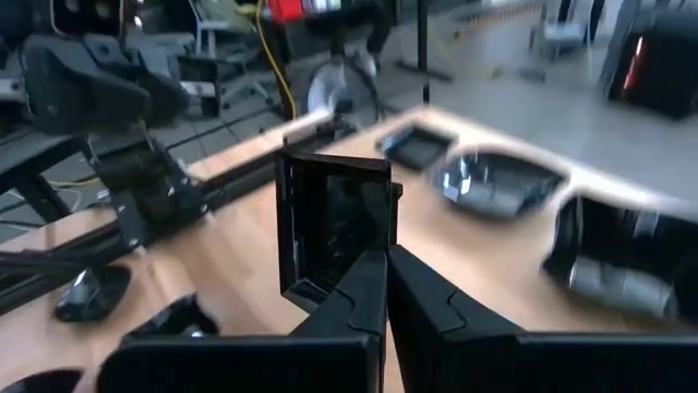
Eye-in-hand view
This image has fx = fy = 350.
How far does point x=517, y=218 lie from the point of view of this shot?

Looks like 28 centimeters.

Determine the distance from point x=111, y=242 to point x=97, y=349.

About 17 centimeters, straight-line.

Camera-to-point x=624, y=149 range?

That's 201 centimeters.

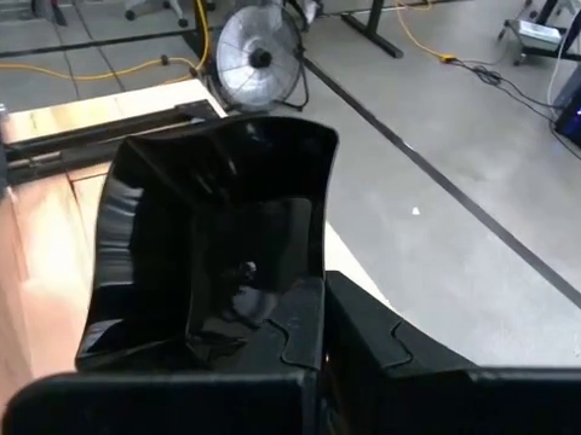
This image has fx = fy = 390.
How far does point x=268, y=48 lie from the point of view of this shot?

Looks like 195 centimeters.

Determine the distance from point x=431, y=236 to point x=160, y=73.

About 184 centimeters, straight-line.

Camera-to-point x=447, y=151 range?

That's 218 centimeters.

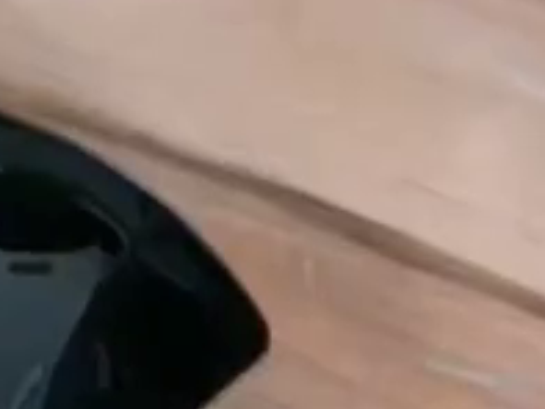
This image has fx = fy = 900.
How far does point x=219, y=120 lie from the point of view of this shot?

Looks like 14 centimeters.

Determine the distance from point x=219, y=120 to point x=388, y=12.

About 3 centimeters, straight-line.

Camera-to-point x=120, y=51 range?

That's 13 centimeters.

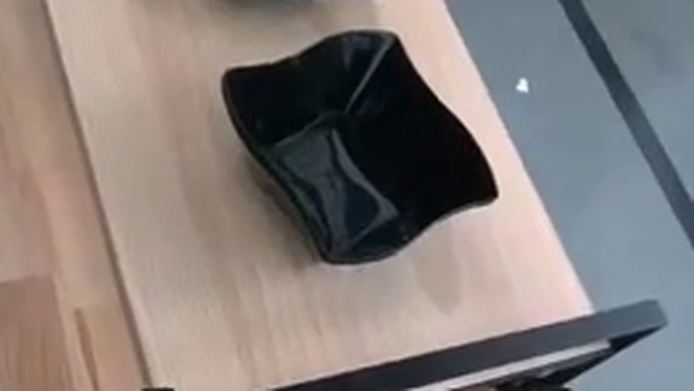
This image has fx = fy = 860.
How far does point x=339, y=302 lie from the point of view of this shot?

Looks like 33 centimeters.

Determine the distance from point x=246, y=91 to point x=486, y=339.

About 13 centimeters, straight-line.

Camera-to-point x=281, y=225 range?

That's 34 centimeters.

